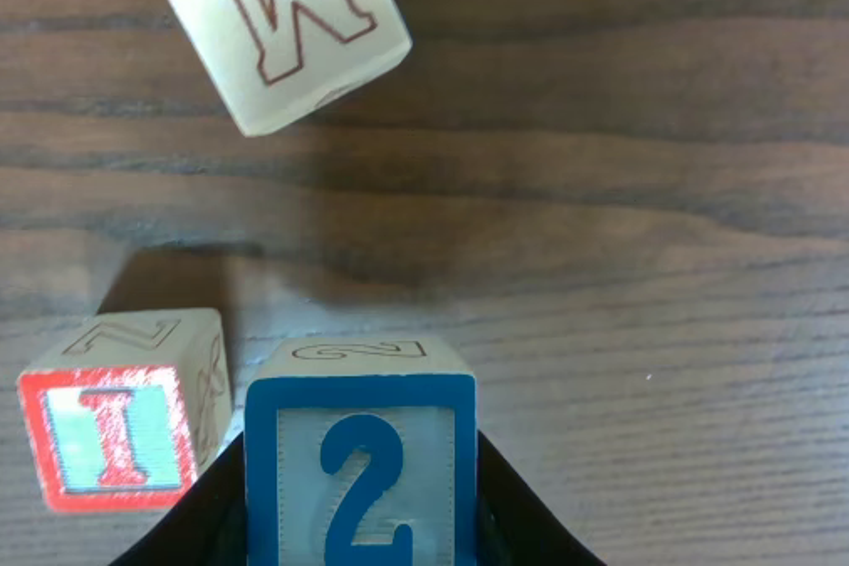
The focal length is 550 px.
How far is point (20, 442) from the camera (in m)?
0.134
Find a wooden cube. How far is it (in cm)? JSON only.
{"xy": [361, 430], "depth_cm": 7.5}
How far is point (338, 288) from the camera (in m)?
0.124
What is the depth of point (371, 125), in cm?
11.5
